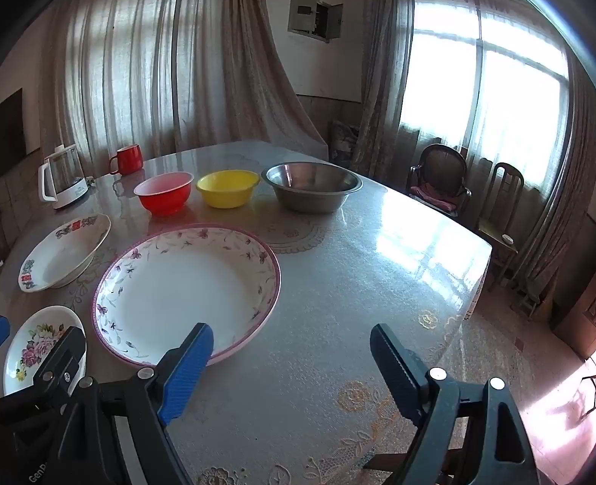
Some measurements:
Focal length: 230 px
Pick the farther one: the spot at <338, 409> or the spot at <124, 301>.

The spot at <124, 301> is the more distant one.

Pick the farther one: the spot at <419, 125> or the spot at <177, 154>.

The spot at <419, 125> is the more distant one.

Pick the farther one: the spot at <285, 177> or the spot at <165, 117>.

The spot at <165, 117> is the more distant one.

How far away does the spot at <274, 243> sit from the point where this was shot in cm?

About 36.3 centimetres.

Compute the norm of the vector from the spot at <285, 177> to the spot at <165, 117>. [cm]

I get 163.4 centimetres.

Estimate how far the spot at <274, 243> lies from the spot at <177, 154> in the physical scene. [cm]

About 68.0 centimetres, straight-line.

